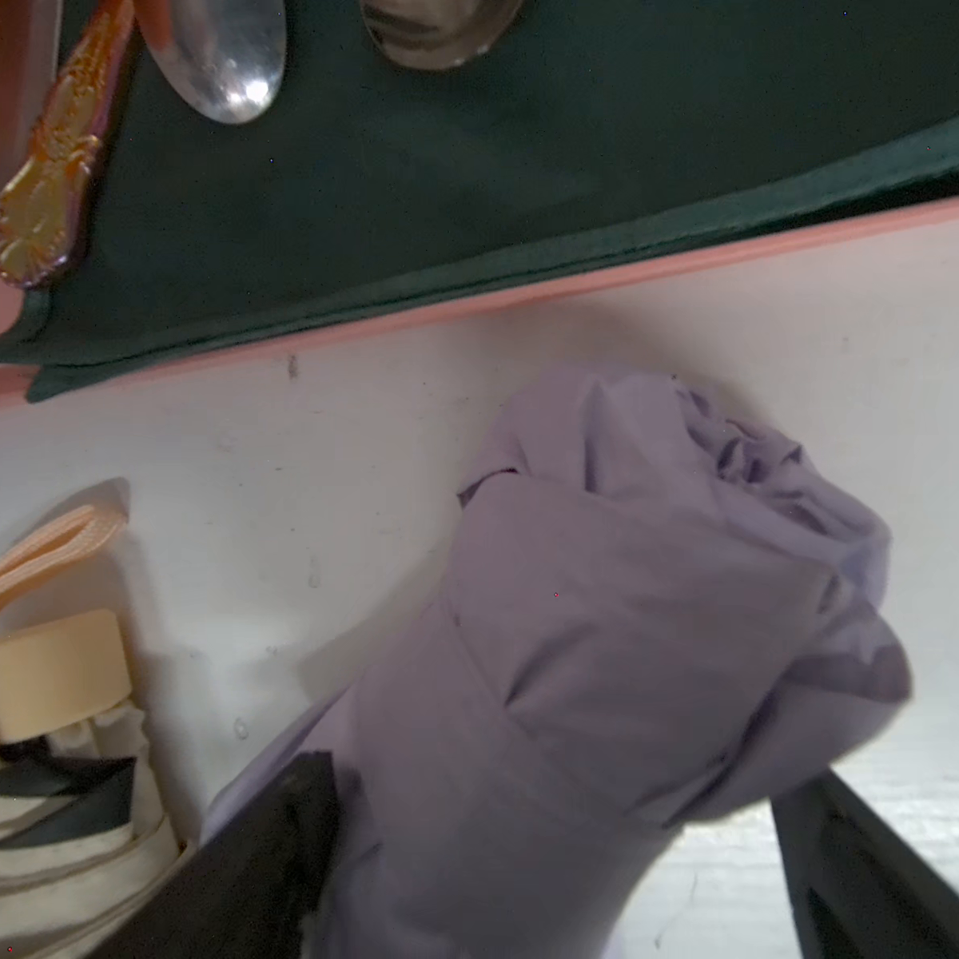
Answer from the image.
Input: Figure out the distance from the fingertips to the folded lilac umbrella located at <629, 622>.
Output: About 4.0 cm
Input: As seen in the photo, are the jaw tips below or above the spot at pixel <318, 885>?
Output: Above
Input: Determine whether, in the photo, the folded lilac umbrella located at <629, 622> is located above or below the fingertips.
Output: Above
